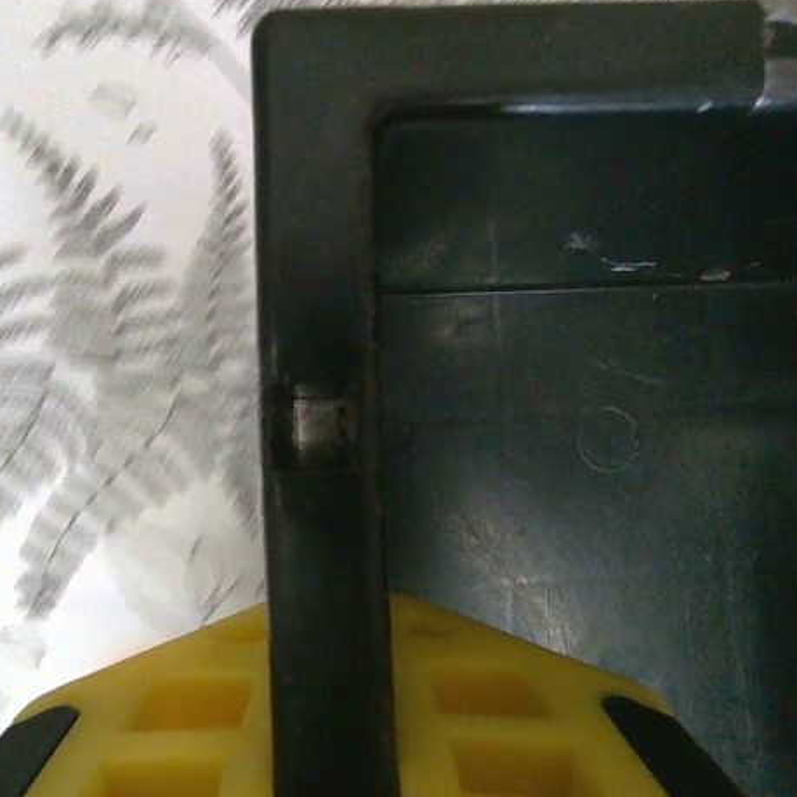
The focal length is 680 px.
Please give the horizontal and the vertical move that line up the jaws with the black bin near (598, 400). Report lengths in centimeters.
Right by 5.3 cm and up by 1.0 cm
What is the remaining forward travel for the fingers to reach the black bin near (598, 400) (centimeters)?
5.1 cm
